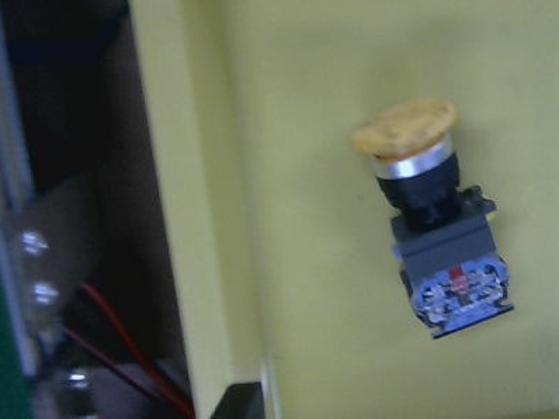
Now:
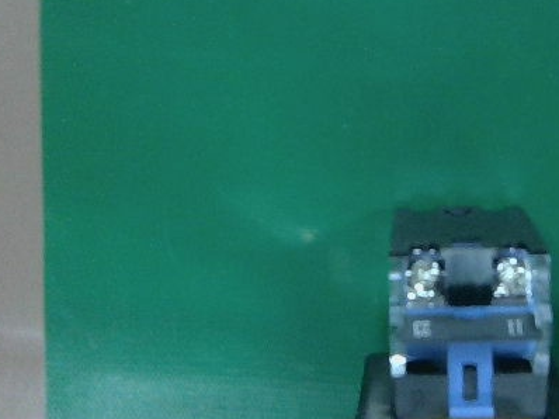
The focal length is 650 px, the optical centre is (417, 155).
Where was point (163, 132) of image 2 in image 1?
out of view
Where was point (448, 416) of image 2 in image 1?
out of view
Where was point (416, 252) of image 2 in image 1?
out of view
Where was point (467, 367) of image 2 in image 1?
out of view
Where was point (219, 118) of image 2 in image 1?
out of view
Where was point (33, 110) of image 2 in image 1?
out of view
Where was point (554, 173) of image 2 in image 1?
out of view
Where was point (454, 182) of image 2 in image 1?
out of view
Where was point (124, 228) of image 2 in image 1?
out of view
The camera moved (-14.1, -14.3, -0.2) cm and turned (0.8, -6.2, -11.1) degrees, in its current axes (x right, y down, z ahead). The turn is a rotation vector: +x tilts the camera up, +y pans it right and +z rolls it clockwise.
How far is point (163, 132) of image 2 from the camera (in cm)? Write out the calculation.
Match in image 1: out of view, so can't triangulate
Depth by eye: about 14.1 cm
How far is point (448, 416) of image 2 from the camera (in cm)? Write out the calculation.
Match in image 1: out of view, so can't triangulate
Depth by eye: about 12.1 cm
